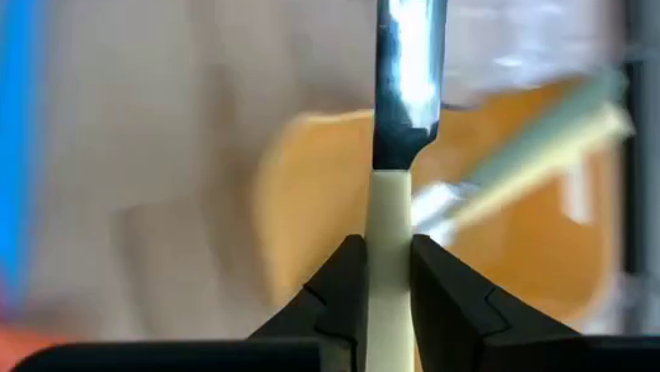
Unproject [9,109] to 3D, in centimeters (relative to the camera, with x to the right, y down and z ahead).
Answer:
(-12.9, -3.1, 17.4)

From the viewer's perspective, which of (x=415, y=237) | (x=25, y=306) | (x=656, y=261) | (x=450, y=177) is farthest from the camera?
(x=656, y=261)

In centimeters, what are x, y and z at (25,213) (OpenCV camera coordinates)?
(-13.0, 1.2, 18.3)

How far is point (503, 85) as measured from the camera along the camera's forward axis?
0.29 m

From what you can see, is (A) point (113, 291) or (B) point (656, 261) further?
(B) point (656, 261)

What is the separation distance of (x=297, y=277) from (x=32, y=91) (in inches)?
6.02

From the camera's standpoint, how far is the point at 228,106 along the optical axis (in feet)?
0.70

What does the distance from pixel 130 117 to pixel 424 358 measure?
0.17 metres

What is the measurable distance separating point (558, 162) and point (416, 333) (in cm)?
16.5

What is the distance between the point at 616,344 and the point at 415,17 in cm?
8.9

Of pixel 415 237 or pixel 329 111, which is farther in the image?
pixel 329 111

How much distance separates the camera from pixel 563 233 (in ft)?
0.86

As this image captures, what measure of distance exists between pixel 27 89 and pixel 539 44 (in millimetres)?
318

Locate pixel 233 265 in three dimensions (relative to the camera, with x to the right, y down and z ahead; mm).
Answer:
(-51, 42, 223)

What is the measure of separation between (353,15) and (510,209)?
0.17m

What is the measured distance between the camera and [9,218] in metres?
0.18

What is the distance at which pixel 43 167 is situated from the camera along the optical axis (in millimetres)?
186

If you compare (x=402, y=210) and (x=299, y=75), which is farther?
(x=299, y=75)

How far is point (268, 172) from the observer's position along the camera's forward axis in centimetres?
22.6

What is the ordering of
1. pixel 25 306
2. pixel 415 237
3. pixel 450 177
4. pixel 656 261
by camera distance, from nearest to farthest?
1. pixel 415 237
2. pixel 25 306
3. pixel 450 177
4. pixel 656 261

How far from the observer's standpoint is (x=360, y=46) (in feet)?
0.80

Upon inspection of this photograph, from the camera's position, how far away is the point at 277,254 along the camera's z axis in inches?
9.19

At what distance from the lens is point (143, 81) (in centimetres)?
19.9
